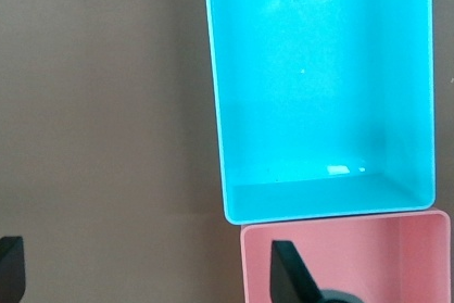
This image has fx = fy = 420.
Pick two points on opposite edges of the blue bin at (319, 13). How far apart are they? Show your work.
Physical size ≈ 25.1 cm
Opposite edges: (214, 81), (431, 63)
Size in the image = √((431 - 214)² + (81 - 63)²) = 218 px
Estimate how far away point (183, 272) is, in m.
0.60
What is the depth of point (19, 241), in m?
0.15
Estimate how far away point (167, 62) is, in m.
0.56
